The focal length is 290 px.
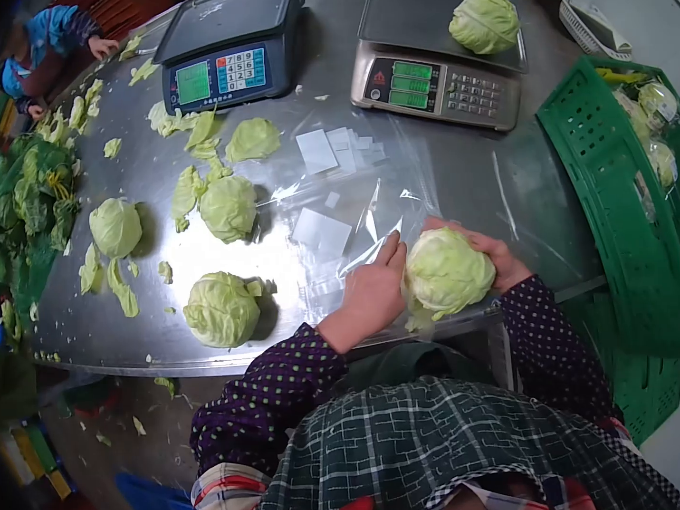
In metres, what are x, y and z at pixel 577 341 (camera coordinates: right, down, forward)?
(0.308, 0.122, 0.280)

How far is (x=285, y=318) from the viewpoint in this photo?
0.543 m

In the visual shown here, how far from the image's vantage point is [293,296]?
54.5 centimetres

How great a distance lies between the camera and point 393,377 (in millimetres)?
352

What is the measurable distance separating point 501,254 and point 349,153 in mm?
330

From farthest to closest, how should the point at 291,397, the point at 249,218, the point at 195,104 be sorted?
the point at 195,104, the point at 249,218, the point at 291,397

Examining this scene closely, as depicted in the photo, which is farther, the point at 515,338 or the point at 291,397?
the point at 515,338

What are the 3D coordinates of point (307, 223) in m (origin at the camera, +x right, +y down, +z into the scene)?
(-0.056, -0.053, 0.497)

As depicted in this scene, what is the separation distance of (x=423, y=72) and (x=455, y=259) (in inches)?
15.27

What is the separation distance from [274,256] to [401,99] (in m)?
0.388

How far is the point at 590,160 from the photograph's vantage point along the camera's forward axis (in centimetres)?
39.3

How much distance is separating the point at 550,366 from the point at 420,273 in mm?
227

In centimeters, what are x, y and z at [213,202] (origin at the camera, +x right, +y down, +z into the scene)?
(-20.9, -8.2, 44.0)

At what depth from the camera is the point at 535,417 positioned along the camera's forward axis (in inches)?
7.59

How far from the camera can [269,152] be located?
540mm

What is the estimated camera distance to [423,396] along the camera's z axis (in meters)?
0.239

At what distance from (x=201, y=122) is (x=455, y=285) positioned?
62.4cm

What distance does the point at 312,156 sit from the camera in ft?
1.709

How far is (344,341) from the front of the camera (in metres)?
0.313

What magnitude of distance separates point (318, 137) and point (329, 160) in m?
0.055

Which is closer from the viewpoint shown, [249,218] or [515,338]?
[515,338]

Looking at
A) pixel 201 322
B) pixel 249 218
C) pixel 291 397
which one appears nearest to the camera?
pixel 291 397

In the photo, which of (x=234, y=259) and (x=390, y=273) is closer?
(x=390, y=273)
